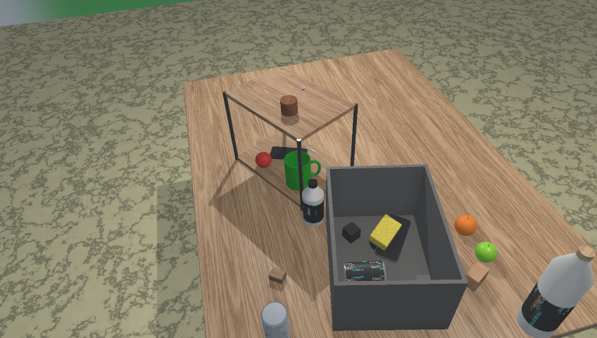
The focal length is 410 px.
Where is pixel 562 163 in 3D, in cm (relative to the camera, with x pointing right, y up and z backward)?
(163.4, 3.7, -251.3)

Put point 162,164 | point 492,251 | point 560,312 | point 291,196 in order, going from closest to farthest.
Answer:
point 560,312, point 492,251, point 291,196, point 162,164

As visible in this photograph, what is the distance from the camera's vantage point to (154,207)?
237.6cm

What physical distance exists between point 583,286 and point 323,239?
2.223 ft

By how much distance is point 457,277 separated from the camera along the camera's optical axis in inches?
37.36

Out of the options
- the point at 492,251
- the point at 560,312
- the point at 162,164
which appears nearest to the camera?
the point at 560,312

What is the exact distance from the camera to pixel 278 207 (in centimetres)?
139.7

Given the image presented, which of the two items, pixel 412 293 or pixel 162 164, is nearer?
pixel 412 293

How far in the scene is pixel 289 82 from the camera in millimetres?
1418

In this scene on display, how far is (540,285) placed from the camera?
953 millimetres

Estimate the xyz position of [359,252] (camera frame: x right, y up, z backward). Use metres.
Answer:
(0.187, -0.256, -1.242)

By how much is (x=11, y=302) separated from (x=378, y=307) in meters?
1.876

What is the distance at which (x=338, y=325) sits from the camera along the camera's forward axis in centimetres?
104.7

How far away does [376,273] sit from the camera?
1.059m

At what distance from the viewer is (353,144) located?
1.406 m

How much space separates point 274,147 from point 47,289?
54.61 inches

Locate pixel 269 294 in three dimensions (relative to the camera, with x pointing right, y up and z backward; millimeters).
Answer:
(-81, -357, -1152)

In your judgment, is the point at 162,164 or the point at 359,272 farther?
the point at 162,164

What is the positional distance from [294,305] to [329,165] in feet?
1.873

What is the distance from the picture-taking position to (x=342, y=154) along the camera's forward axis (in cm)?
158.8

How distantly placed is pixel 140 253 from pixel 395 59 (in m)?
1.687

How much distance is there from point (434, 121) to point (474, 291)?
0.806 metres

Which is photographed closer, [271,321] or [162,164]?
[271,321]
